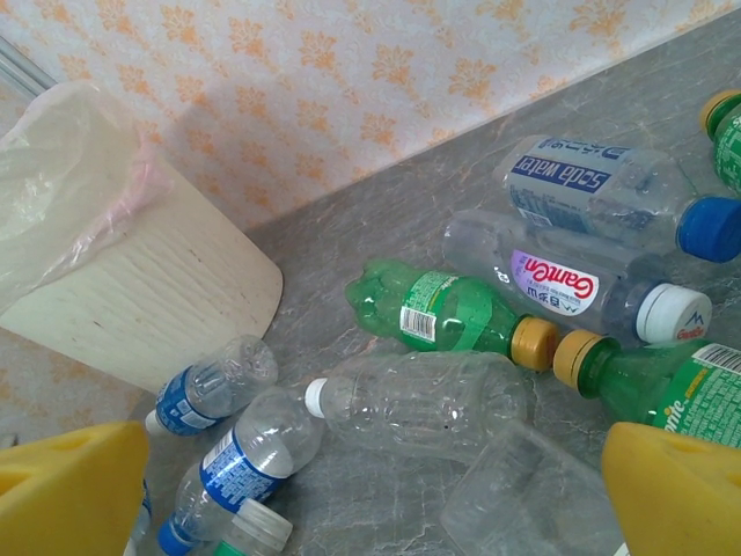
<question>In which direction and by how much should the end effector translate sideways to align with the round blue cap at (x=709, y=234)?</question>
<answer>Just about 0.166 m right.</answer>
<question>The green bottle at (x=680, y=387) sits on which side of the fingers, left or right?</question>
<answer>right</answer>
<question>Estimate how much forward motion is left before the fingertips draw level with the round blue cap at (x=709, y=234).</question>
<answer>Approximately 0.142 m.</answer>
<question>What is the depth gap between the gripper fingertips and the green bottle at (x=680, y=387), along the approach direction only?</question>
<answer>0.064 m in the pointing direction.</answer>
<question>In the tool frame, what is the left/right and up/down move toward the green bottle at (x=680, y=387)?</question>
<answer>Shift 0.114 m right and 0.040 m down.</answer>
